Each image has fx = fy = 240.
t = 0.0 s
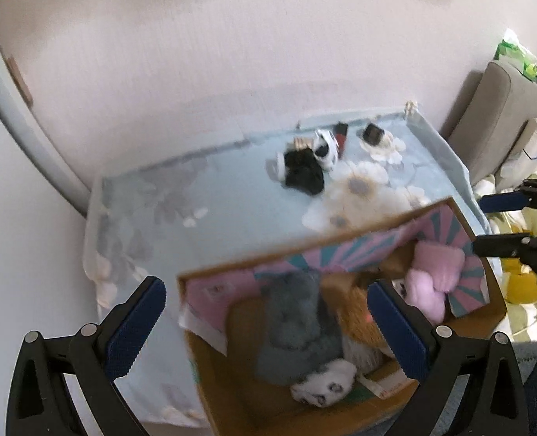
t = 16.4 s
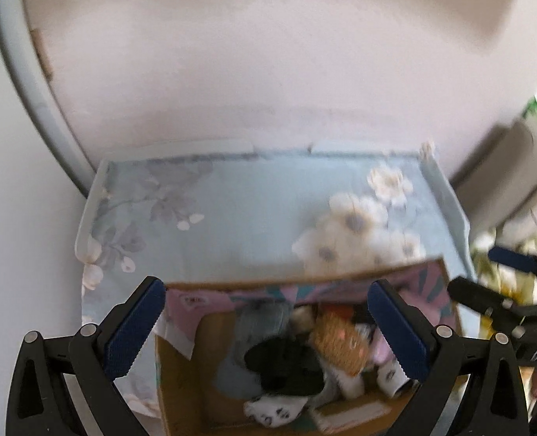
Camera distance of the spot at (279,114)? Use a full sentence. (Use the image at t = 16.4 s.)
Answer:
The distance from the camera to the spot at (279,114) is 32.4 cm.
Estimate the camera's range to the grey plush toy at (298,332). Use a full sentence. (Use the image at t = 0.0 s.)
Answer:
Looking through the camera, the grey plush toy at (298,332) is about 22.7 cm away.
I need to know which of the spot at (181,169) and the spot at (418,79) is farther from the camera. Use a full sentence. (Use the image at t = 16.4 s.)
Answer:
Of the spot at (181,169) and the spot at (418,79), the camera is farther from the spot at (181,169).
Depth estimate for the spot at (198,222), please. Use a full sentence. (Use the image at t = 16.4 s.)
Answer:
Relative to the camera, the spot at (198,222) sits at a depth of 40.0 cm.
